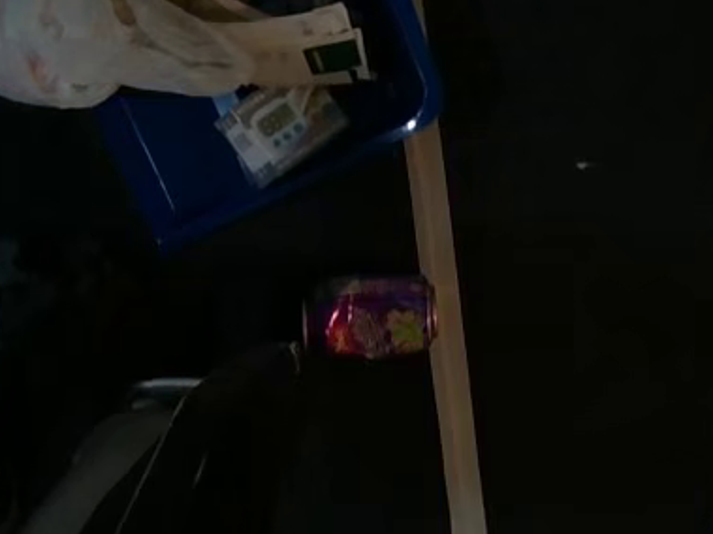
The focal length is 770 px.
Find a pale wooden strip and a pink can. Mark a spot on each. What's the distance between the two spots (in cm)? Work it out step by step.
Pale wooden strip: pixel (444, 405), depth: about 57.8 cm
Pink can: pixel (369, 316), depth: about 52.3 cm
Gap across the image: about 8.9 cm
Depth gap = 57.8 - 52.3 = 5.5 cm
Distance = sqrt(gap across the image^2 + depth gap^2) = sqrt(8.9^2 + 5.5^2) = 10.5 cm
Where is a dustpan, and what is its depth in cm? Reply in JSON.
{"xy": [172, 153], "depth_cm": 53.2}
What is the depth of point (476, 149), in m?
0.573
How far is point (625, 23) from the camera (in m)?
0.581
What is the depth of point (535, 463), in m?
0.594
